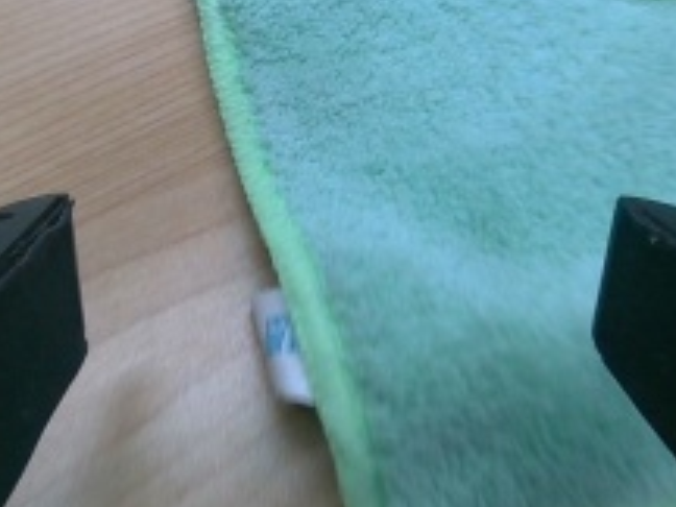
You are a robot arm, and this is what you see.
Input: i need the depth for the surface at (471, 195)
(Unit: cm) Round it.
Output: 14
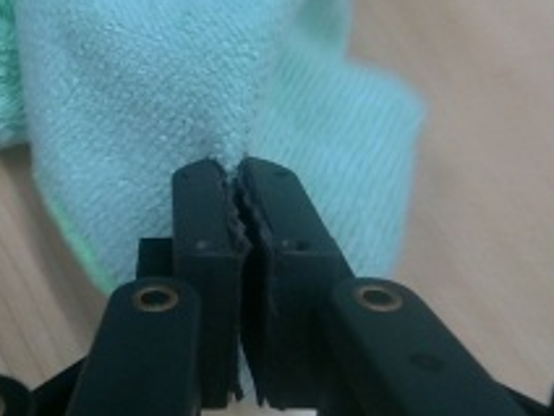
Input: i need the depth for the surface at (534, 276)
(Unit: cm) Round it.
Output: 17
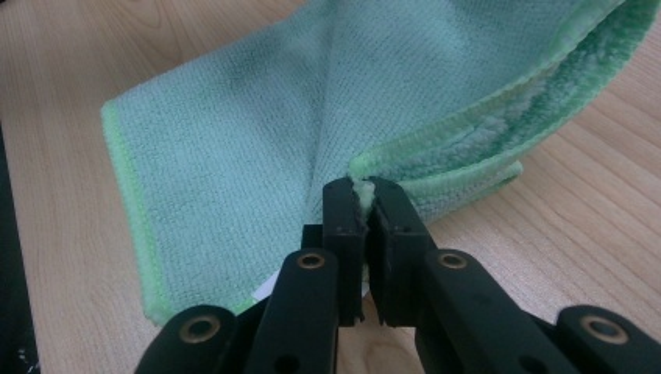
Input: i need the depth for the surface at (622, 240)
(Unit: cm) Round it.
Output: 11
